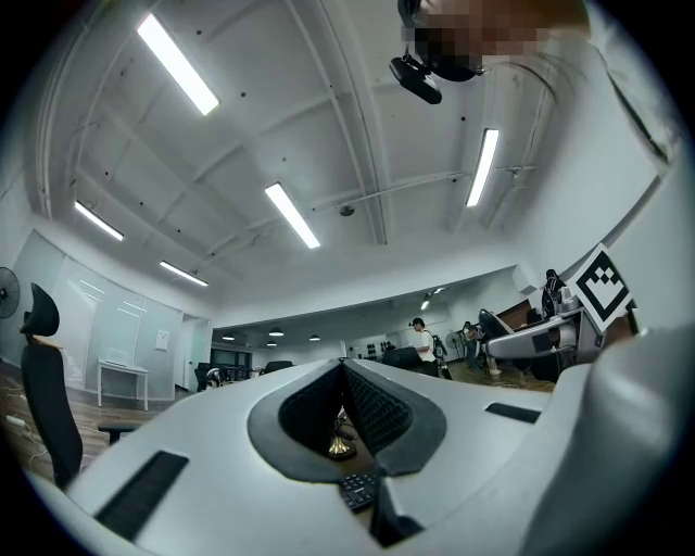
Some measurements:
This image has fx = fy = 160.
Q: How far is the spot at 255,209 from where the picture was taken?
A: Approx. 2.85 m
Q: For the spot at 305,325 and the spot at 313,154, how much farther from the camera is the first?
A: Approx. 3.40 m
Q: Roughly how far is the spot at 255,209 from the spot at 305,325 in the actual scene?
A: Approx. 4.00 m
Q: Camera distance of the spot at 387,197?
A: Approx. 2.60 m
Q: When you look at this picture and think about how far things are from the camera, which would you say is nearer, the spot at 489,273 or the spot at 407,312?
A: The spot at 489,273
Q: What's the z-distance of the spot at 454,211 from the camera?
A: Approx. 2.95 m
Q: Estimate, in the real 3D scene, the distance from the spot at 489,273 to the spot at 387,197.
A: Approx. 2.64 m
